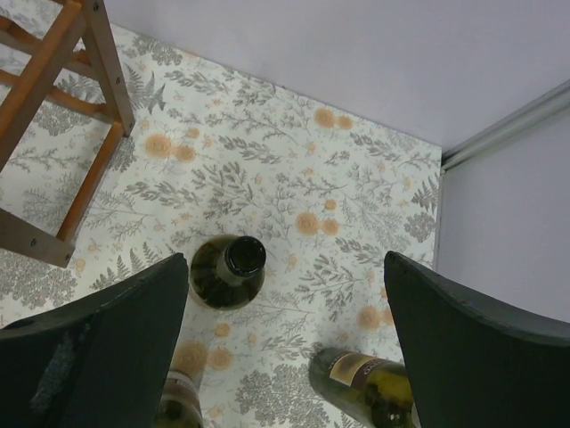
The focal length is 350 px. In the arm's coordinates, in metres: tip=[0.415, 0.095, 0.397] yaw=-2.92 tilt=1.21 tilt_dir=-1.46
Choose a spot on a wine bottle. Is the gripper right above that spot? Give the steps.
Wine bottle: pixel (226, 267)
Going straight down, the gripper lands at: (231, 301)
Error right in the image ≈ -0.014 m
Error up in the image ≈ 0.015 m
Image right, in the arm's axes = (cos(yaw), sin(yaw)) = (cos(-2.92), sin(-2.92)) = (-0.976, -0.220)
Image up, in the arm's axes = (-sin(yaw), cos(yaw)) = (0.220, -0.976)
Move = error right * image right + error up * image up = -0.014 * (-0.976, -0.220) + 0.015 * (0.220, -0.976) = (0.017, -0.012) m
Goal = tip + move = (0.415, 0.095) + (0.017, -0.012) = (0.432, 0.083) m
Length of the move = sqrt(0.017^2 + (-0.012)^2) = 0.021 m
Lined up (within 0.02 m)? 0.021 >= 0.02, so no
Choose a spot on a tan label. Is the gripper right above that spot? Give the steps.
Tan label: pixel (351, 367)
Going straight down, the gripper lands at: (231, 301)
Error right in the image ≈ 0.151 m
Error up in the image ≈ -0.068 m
Image right, in the arm's axes = (cos(yaw), sin(yaw)) = (cos(-2.92), sin(-2.92)) = (-0.976, -0.220)
Image up, in the arm's axes = (-sin(yaw), cos(yaw)) = (0.220, -0.976)
Move = error right * image right + error up * image up = 0.151 * (-0.976, -0.220) + (-0.068) * (0.220, -0.976) = (-0.162, 0.033) m
Goal = tip + move = (0.415, 0.095) + (-0.162, 0.033) = (0.253, 0.128) m
Length of the move = sqrt((-0.162)^2 + 0.033^2) = 0.165 m
Lined up (within 0.02 m)? 0.165 >= 0.02, so no
